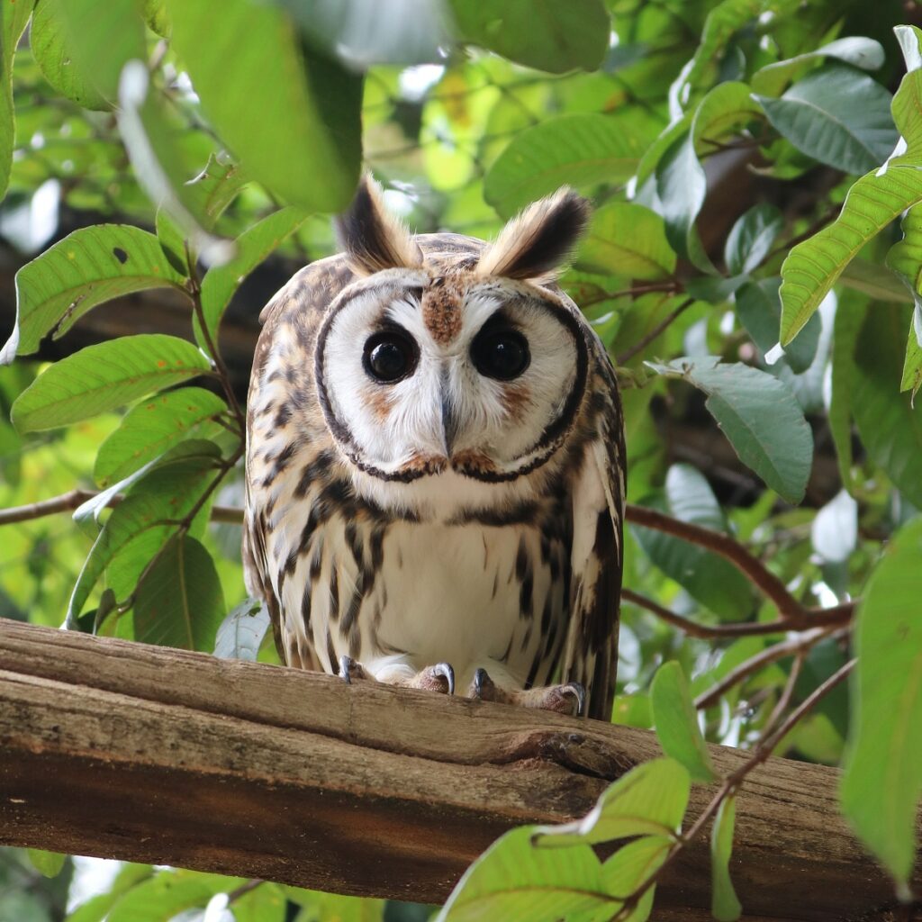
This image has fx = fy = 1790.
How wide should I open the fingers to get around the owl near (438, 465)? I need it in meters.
Looks like 0.156 m.
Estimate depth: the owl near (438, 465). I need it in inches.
Roughly 28.3 in.
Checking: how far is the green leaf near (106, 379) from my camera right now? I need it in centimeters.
Maybe 67.4 cm.
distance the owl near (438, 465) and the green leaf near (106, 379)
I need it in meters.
Just about 0.137 m.
